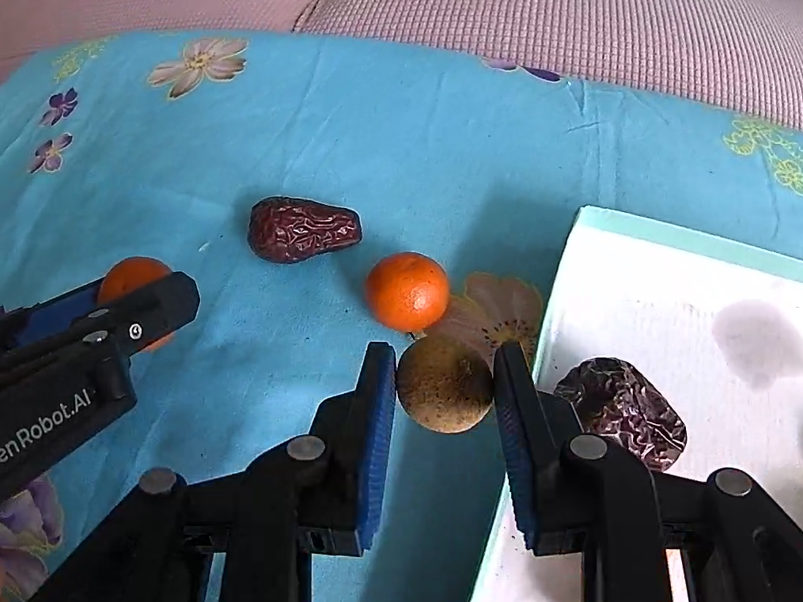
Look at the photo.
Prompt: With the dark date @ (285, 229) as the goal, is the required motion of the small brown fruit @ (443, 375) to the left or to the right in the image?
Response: left

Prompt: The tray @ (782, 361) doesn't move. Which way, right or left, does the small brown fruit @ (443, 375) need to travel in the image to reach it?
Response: right

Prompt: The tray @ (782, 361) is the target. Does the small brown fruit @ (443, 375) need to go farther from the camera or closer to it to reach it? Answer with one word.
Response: farther

